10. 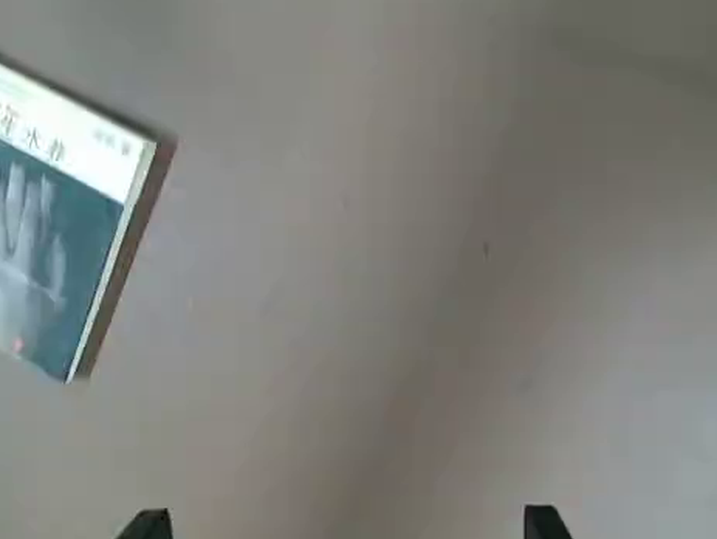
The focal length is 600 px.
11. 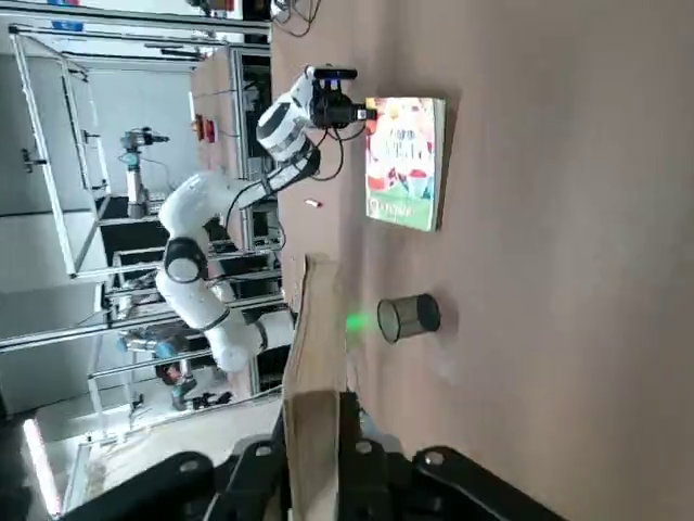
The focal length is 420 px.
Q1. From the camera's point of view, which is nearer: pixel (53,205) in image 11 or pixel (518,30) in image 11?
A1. Pixel (518,30) in image 11

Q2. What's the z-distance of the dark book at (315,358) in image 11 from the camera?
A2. 5.3 inches

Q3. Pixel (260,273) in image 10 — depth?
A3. 17.8 inches

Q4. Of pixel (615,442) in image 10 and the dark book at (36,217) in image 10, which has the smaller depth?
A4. Pixel (615,442) in image 10

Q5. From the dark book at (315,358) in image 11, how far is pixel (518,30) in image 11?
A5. 24.0 inches

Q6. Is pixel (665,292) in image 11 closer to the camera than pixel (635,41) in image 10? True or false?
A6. False

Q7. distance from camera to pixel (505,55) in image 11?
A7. 23.6 inches

